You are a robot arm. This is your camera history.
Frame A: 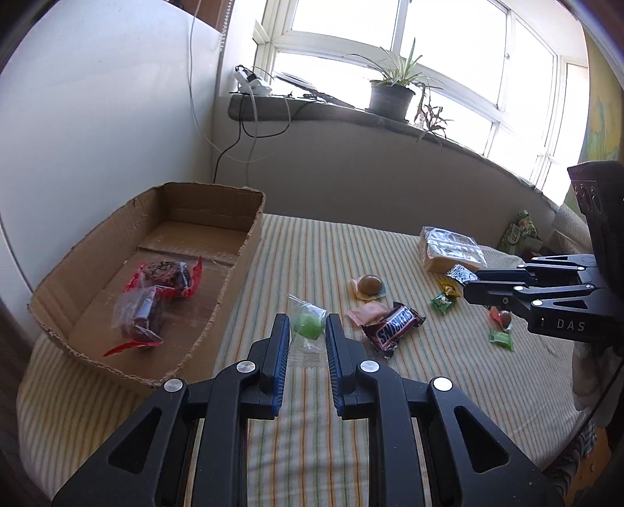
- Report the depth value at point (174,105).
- ~35 centimeters.
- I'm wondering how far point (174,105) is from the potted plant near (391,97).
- ~57 centimeters.
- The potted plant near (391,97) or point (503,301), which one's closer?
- Point (503,301).
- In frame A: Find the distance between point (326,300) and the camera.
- ~25 centimeters.
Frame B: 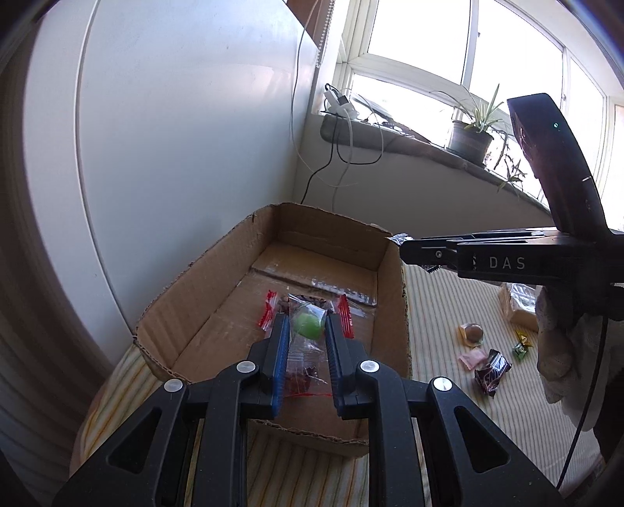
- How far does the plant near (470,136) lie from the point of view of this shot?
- ~53 centimeters.
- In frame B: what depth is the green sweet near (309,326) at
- ~12 centimeters.
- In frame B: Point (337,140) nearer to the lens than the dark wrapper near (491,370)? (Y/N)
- N.
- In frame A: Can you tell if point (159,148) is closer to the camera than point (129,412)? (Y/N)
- N.
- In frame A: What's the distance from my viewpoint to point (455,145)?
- ~60 centimeters.
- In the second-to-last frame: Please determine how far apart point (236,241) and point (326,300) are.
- ~14 centimeters.
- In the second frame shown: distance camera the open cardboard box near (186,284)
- ~17 centimeters.
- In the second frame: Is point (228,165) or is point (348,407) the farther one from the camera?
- Point (228,165).
